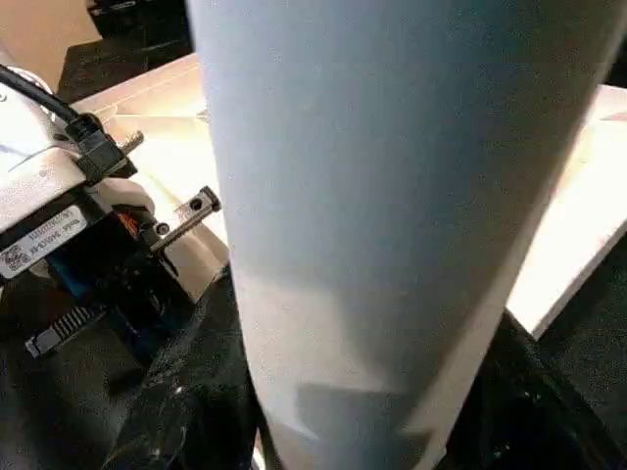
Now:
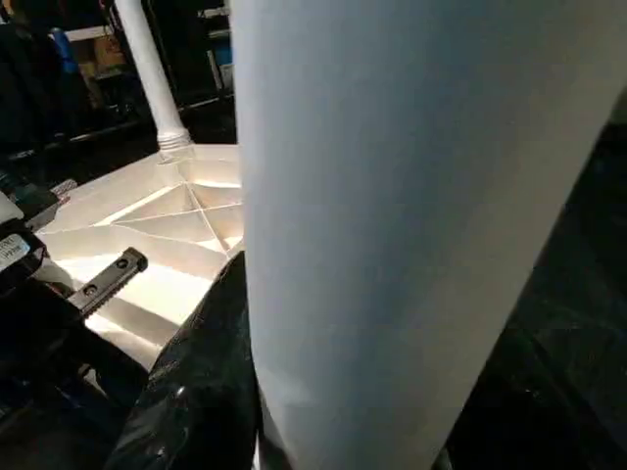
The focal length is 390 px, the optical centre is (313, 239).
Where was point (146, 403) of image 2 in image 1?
on the gripper
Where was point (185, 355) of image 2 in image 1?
on the gripper
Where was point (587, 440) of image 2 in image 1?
on the gripper
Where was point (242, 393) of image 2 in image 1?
on the gripper
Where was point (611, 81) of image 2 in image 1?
out of view
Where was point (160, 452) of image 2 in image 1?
on the gripper
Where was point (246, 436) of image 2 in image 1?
on the gripper
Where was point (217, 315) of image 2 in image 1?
on the gripper
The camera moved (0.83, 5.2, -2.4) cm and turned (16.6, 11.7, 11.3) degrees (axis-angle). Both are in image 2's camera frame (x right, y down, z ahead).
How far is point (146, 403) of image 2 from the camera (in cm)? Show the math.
Same point in image 1: it moves with the camera, so can't triangulate
Depth ≈ 6.4 cm
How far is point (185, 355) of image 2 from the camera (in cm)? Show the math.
Same point in image 1: it moves with the camera, so can't triangulate
Depth ≈ 7.0 cm
